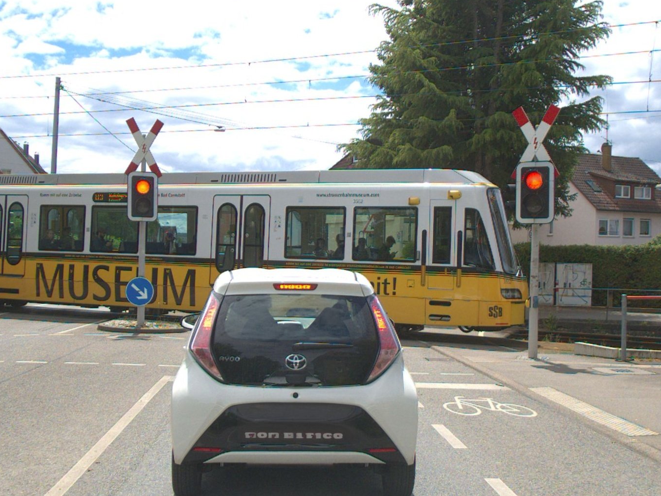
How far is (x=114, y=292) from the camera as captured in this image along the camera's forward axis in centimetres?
2023

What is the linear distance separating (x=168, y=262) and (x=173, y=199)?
1.50 metres

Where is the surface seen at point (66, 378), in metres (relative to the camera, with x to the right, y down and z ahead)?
(-3.45, 1.63, 10.17)

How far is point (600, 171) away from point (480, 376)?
181 ft

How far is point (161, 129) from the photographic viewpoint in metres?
17.1

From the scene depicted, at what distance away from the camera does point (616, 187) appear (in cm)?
6056

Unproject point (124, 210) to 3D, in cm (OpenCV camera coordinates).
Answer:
(-529, -92, 2015)

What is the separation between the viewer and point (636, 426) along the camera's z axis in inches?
305

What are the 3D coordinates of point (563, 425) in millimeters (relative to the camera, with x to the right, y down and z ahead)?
(2302, 1670, 7893)

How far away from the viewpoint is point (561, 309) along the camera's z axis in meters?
25.7

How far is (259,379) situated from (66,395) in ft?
15.6

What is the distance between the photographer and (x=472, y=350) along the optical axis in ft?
49.4

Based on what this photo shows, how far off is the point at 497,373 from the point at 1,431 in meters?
7.12

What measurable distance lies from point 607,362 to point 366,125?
16.3 metres

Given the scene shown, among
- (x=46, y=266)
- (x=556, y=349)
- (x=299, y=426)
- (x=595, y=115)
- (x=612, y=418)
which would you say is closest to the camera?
(x=299, y=426)

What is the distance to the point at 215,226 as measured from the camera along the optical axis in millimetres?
21109

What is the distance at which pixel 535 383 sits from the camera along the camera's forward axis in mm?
10575

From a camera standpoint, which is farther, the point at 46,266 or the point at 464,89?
the point at 464,89

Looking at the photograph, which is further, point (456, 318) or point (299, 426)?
point (456, 318)

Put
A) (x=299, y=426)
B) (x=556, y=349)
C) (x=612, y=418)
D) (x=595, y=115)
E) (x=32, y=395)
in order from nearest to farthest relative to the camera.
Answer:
(x=299, y=426) < (x=612, y=418) < (x=32, y=395) < (x=556, y=349) < (x=595, y=115)

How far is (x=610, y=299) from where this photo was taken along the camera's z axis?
75.6ft

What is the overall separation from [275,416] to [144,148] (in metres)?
13.0

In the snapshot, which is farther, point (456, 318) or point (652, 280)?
point (652, 280)
